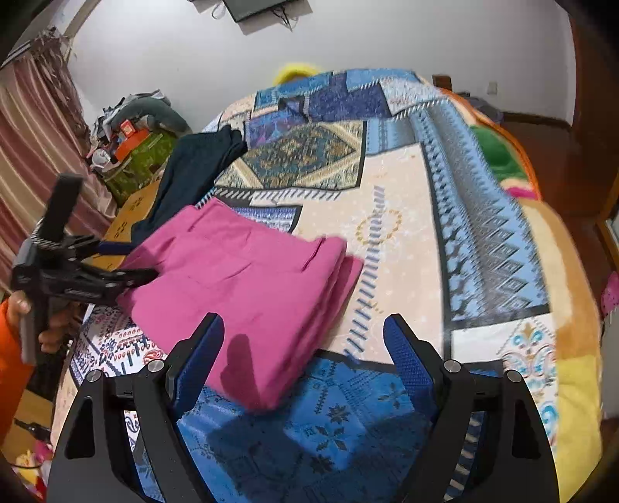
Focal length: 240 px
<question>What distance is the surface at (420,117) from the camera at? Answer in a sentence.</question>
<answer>The range from the camera to the surface at (420,117) is 33.3 cm.</answer>
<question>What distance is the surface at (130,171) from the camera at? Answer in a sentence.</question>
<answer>The range from the camera to the surface at (130,171) is 126.0 cm.</answer>
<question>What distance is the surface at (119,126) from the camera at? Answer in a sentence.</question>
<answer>The range from the camera to the surface at (119,126) is 114.5 cm.</answer>
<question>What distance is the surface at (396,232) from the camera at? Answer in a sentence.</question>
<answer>The range from the camera to the surface at (396,232) is 21.8 cm.</answer>
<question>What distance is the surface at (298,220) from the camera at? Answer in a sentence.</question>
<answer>The range from the camera to the surface at (298,220) is 30.4 cm.</answer>
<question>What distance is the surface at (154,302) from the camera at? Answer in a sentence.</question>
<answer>The range from the camera to the surface at (154,302) is 16.7 cm.</answer>
